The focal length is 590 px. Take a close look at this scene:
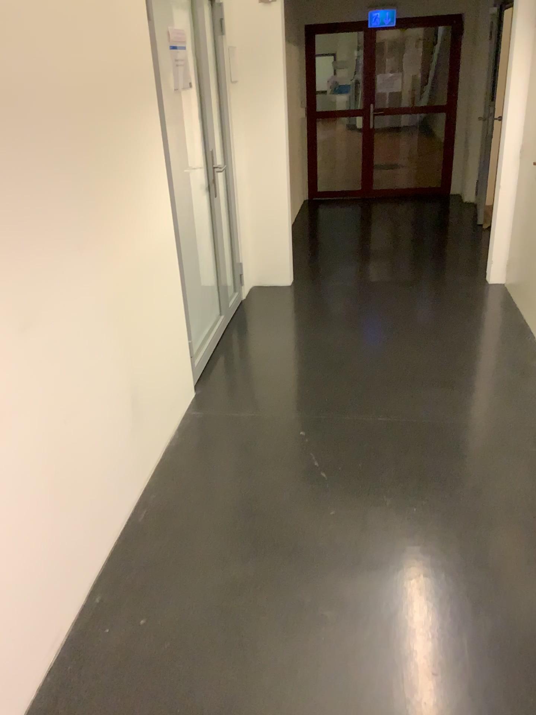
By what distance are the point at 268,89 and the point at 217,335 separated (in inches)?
70.1

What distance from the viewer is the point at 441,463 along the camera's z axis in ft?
8.32

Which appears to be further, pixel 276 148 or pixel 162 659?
pixel 276 148

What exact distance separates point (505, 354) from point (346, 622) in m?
2.11

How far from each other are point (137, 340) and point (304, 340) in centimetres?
152

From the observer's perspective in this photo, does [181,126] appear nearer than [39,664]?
No

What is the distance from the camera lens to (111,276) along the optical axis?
217 cm

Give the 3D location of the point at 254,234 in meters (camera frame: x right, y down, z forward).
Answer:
(-0.10, -0.88, 4.54)

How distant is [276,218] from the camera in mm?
4578

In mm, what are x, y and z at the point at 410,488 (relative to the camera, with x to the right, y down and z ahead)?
(578, 560, 2395)

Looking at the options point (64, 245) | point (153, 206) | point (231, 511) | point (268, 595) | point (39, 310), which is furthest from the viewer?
point (153, 206)

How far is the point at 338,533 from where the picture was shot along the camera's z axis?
2.18 metres

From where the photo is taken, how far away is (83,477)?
1.96m

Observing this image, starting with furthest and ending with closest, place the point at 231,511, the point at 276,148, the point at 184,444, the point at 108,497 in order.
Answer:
the point at 276,148 > the point at 184,444 > the point at 231,511 > the point at 108,497

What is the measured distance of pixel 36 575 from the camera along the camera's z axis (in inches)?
66.2

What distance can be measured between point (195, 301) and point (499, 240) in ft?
7.57

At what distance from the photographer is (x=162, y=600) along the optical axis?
76.6 inches

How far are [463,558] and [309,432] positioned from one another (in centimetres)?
95

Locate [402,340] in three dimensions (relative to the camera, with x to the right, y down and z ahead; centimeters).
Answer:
(84, -6, 369)

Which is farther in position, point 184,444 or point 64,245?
point 184,444

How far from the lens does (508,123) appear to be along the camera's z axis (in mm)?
3986

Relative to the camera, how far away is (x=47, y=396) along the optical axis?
1.72 metres

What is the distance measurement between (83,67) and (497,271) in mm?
3381
